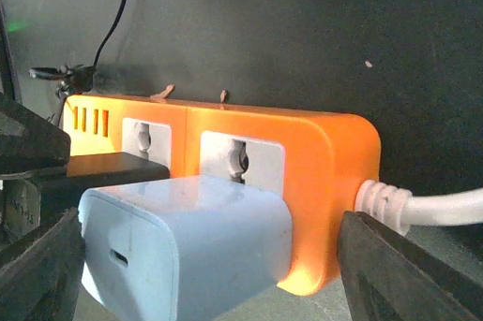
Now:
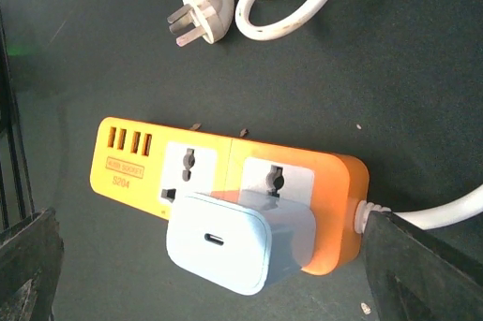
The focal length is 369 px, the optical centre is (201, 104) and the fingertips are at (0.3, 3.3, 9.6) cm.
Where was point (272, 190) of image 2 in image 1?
[237, 174]
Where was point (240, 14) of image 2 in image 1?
out of view
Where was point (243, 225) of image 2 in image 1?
[145, 239]
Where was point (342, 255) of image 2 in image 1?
[334, 267]
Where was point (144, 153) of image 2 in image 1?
[105, 133]
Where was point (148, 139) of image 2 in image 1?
[107, 117]
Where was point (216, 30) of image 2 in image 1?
out of view
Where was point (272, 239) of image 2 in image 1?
[180, 263]
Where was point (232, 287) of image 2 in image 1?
out of view
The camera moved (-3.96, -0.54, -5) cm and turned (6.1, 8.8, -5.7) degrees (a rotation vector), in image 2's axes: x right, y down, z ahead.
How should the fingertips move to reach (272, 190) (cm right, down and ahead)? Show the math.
Match in image 1: (237, 174)
Lens distortion: small
Corrected for the turn = (237, 174) rotated by (-6.1, -8.8, 5.7) degrees = (171, 216)
Disparity in x = 171 - 272 = -101 px
Pixels from centre = 171 - 201 = -30 px
Depth = (focal length × move right - pixels from centre × move ahead) / disparity = (369 × (-3.96) - (-30) × (-5)) / (-101) = (-1461.24 - 150) / (-101) = -1611.24 / (-101) = 16.0 cm
Right of the camera = (x - centre x) × depth / focal length = (272 - 201) × 16.0 / 369 = 3.1 cm
Down from the camera = (y - centre y) × depth / focal length = (190 - 104) × 16.0 / 369 = 3.7 cm
From the fingertips = (right, down, depth) - fingertips = (3.1, 3.7, 16.0) - (0.3, 3.3, 9.6) = (2.8, 0.4, 6.4) cm
Between the fingers? no
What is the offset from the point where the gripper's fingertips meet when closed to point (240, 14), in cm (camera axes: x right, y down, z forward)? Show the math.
Match in image 1: out of view, so can't triangulate
Depth ≈ 17.8 cm
Right of the camera = (x - centre x) × depth / focal length = (240 - 201) × 17.8 / 369 = 1.9 cm
Down from the camera = (y - centre y) × depth / focal length = (14 - 104) × 17.8 / 369 = -4.3 cm
From the fingertips = (right, down, depth) - fingertips = (1.9, -4.3, 17.8) - (0.3, 3.3, 9.6) = (1.6, -7.6, 8.2) cm
Between the fingers? no
